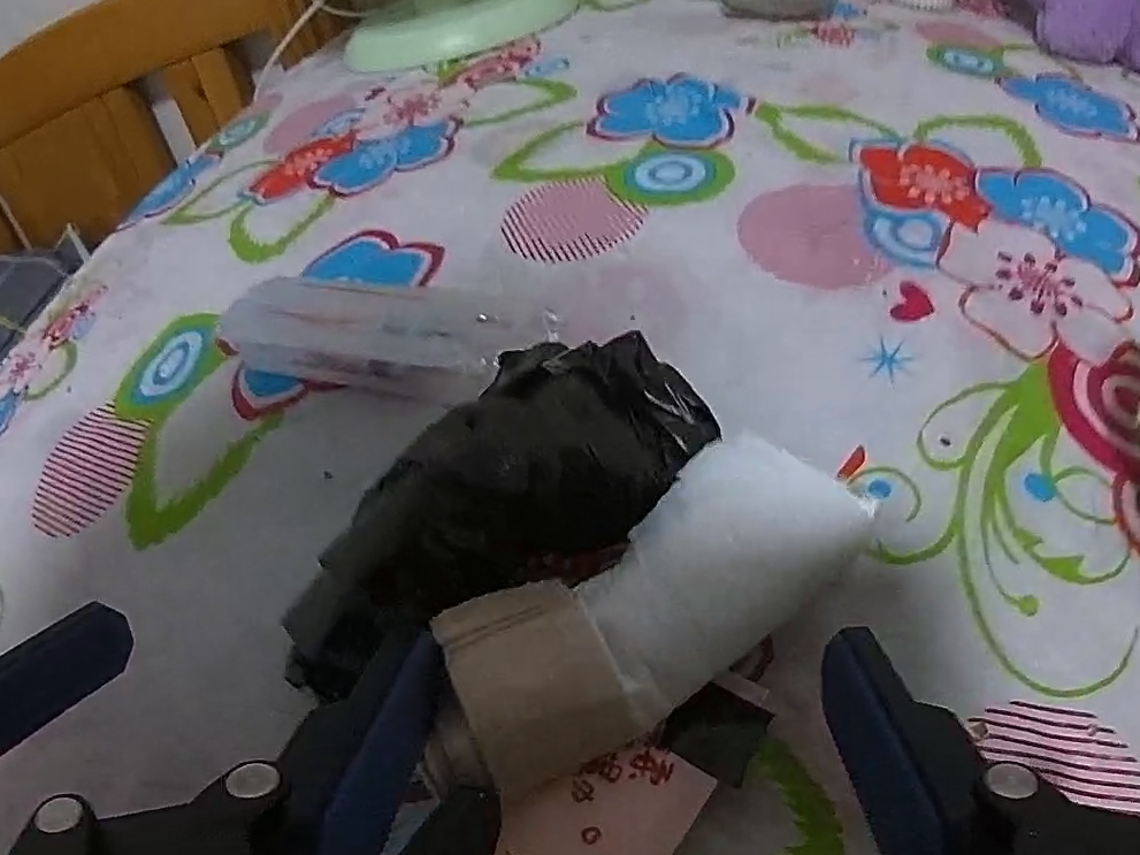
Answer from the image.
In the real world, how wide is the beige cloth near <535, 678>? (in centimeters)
2.5cm

